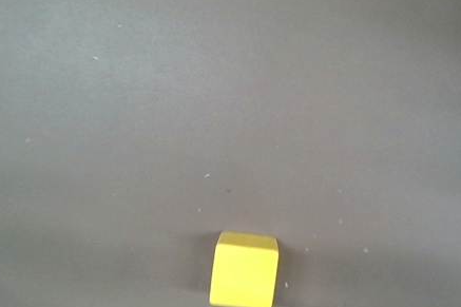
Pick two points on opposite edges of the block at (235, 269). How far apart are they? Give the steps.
Actual span ≈ 5.0 cm
Opposite edges: (212, 267), (276, 275)
Span in pixels = √((276 − 212)² + (275 − 267)²) = 64 px
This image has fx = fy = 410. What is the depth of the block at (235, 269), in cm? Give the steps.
Depth = focal length × actual span / span in pixels = 410 × 5.0 / 64 = 32.0 cm
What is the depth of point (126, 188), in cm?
36.3
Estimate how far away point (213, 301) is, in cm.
32.1
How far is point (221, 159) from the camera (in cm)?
35.9
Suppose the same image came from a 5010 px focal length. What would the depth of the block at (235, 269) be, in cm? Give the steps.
Depth = focal length × actual span / span in pixels = 5010 × 5.0 / 64 = 391.4 cm
